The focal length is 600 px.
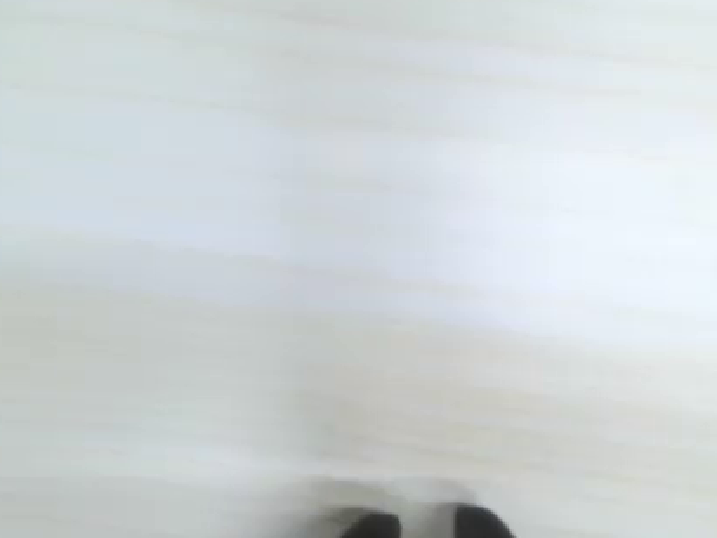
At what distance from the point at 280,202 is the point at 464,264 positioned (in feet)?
0.130

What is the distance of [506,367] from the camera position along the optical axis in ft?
0.401

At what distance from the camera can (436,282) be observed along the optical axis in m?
0.124

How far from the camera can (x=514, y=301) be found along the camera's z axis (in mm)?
124

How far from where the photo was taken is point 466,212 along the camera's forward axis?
125mm

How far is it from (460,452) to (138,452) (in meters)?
0.067

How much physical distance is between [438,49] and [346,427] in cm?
7.9

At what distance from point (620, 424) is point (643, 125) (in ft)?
0.198

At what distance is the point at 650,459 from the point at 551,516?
2.3 cm

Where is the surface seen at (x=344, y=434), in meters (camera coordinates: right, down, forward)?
(-0.003, 0.034, 0.121)

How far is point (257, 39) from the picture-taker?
12.8cm

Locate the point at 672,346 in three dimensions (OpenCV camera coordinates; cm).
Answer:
(6.4, 1.6, 12.3)

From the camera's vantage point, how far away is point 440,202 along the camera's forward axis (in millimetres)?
126

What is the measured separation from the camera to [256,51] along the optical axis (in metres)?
0.128

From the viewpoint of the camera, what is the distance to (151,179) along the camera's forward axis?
125 mm

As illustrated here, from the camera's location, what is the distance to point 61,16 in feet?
0.417

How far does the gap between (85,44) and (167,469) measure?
8.8cm

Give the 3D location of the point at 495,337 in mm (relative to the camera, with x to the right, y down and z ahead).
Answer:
(28, 14, 123)
